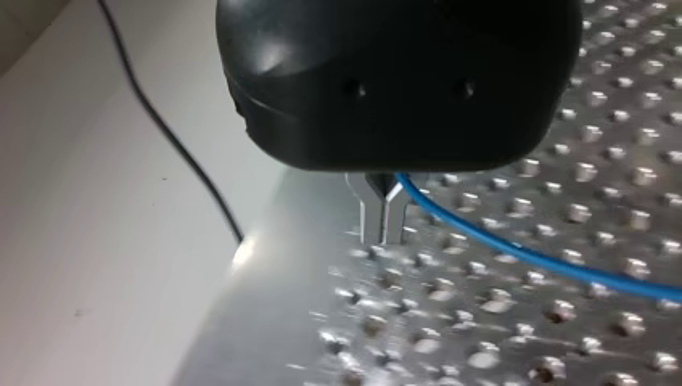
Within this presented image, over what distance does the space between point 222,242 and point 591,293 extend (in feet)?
0.595

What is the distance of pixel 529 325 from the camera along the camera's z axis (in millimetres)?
165

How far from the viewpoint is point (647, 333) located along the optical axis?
0.503 feet

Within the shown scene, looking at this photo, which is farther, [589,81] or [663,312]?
[589,81]

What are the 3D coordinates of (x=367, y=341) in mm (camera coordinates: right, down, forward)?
(8, 49, 178)

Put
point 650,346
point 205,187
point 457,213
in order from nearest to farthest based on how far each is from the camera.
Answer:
1. point 650,346
2. point 457,213
3. point 205,187

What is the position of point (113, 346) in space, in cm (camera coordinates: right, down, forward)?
(-11.8, 7.0, 24.8)

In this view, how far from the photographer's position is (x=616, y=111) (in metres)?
0.204

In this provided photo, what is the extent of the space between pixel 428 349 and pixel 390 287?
2.9 centimetres

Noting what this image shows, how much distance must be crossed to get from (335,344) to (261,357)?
1.18 inches

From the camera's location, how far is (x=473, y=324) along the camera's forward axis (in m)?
0.171

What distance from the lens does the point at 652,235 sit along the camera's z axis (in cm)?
17.0

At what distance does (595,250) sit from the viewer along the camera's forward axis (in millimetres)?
173

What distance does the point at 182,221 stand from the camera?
0.946ft

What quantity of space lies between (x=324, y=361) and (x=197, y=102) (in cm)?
23.6

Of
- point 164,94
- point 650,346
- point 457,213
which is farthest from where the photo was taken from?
point 164,94

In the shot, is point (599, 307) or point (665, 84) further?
point (665, 84)

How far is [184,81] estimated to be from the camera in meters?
0.370

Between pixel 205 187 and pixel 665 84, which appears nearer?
pixel 665 84

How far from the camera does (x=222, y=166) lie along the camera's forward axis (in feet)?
0.982

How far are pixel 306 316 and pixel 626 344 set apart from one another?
0.111m

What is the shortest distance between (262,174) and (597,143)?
0.173m

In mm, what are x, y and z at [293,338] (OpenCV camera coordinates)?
(-20, 50, 189)
